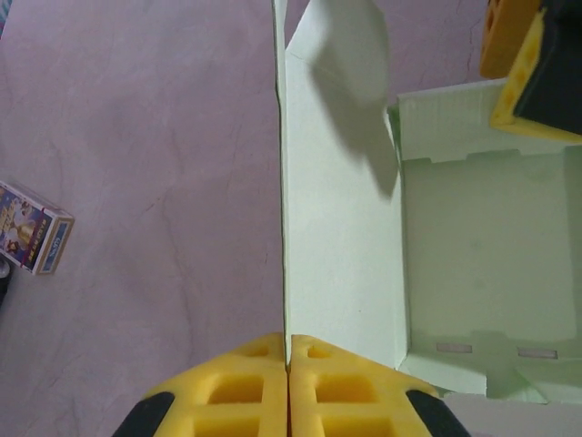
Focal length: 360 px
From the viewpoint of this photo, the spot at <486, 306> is 22 centimeters away.
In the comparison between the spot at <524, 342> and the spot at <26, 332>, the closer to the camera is the spot at <524, 342>.
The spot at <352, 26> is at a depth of 15 centimeters.
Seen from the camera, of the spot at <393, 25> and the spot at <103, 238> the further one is the spot at <103, 238>.
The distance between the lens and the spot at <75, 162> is 34 centimeters.
